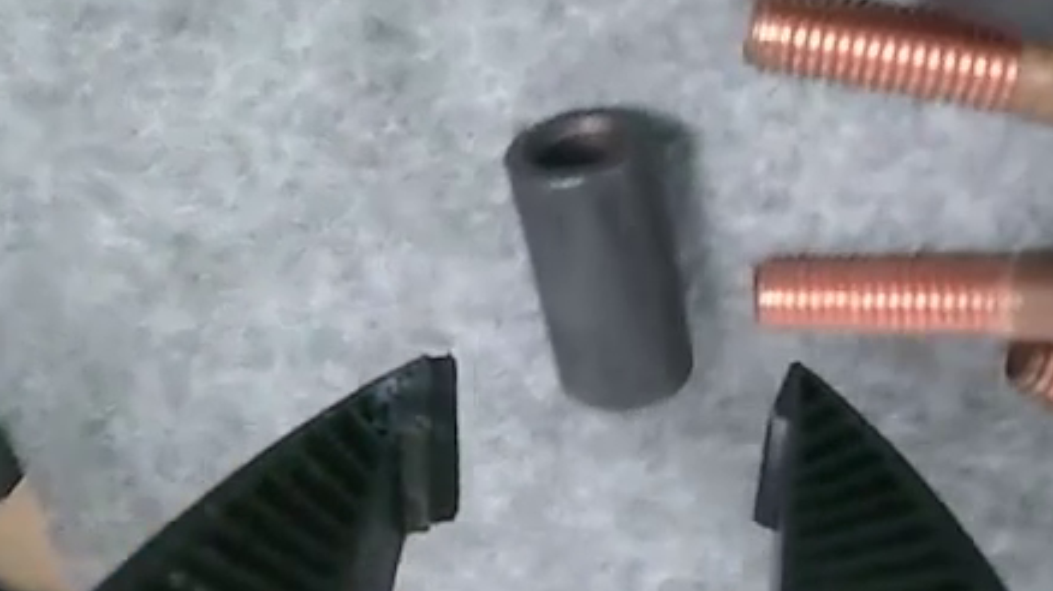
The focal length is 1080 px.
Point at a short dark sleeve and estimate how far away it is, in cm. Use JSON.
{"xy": [597, 255], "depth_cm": 13.3}
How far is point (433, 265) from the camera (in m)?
0.148
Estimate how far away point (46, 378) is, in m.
0.172
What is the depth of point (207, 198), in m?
0.148
